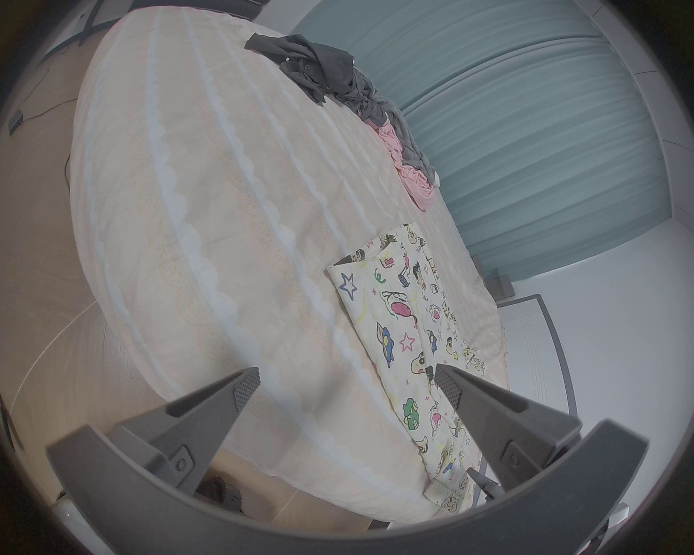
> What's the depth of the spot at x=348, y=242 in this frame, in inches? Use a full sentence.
The distance from the camera to the spot at x=348, y=242 is 9.2 in.
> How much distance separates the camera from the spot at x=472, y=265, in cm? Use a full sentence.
The spot at x=472, y=265 appears at a camera distance of 111.9 cm.
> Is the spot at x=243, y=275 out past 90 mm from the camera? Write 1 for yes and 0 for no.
1
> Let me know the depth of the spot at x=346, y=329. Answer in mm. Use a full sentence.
The spot at x=346, y=329 lies at roughly 190 mm from the camera.
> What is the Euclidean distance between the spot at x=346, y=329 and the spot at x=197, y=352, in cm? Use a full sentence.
A string stretched from the spot at x=346, y=329 to the spot at x=197, y=352 would measure 13.4 cm.
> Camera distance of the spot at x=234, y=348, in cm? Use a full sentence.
Along the camera's viewing axis, the spot at x=234, y=348 is 11.3 cm out.
